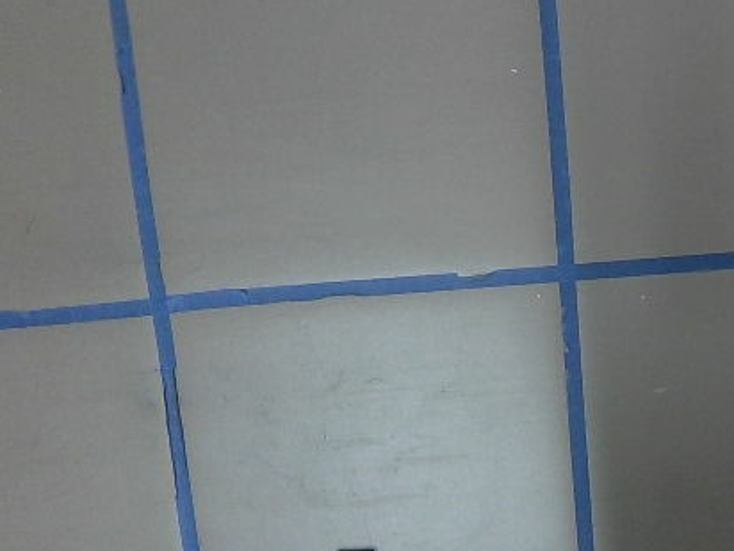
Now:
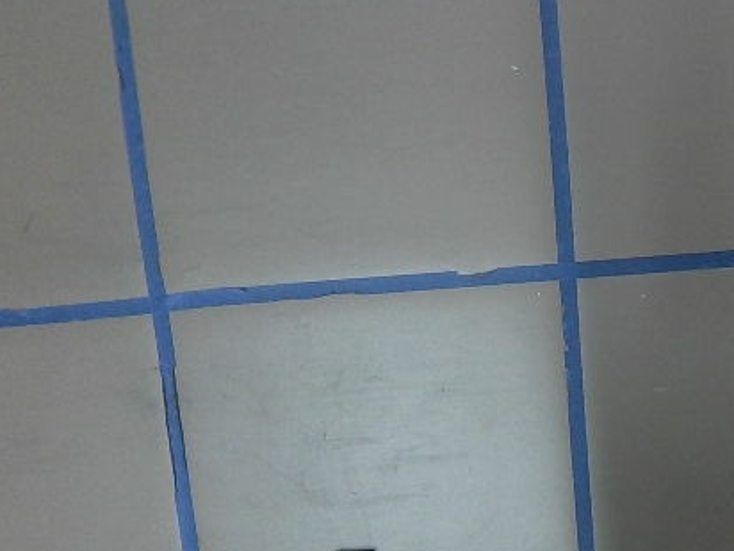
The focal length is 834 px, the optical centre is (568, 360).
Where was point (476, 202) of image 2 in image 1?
[476, 204]
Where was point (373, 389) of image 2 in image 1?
[373, 391]
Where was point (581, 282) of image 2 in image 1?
[581, 284]
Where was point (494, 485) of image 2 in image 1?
[494, 487]
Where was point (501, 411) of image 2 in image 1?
[501, 412]
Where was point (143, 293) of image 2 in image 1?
[144, 295]
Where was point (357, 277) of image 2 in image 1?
[357, 279]
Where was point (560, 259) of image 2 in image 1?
[559, 261]
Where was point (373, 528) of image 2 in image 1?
[373, 529]
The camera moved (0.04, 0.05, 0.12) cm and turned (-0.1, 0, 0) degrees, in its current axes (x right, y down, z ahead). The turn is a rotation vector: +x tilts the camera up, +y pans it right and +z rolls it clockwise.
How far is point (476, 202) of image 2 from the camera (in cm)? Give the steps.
Same point in image 1: (476, 204)
Lens distortion: small
Without the rotation = (476, 204) rotated by (0.1, 0, 0) degrees = (476, 202)
Parallax in x = 476 - 476 = 0 px, too small to triangulate
Depth ~ 47.1 cm
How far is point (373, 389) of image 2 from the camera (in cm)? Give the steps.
Same point in image 1: (373, 391)
Lens distortion: small
Without the rotation = (373, 391) rotated by (0.1, 0, 0) degrees = (373, 390)
Parallax in y = 390 - 389 = 1 px, too small to triangulate
Depth ~ 48.5 cm
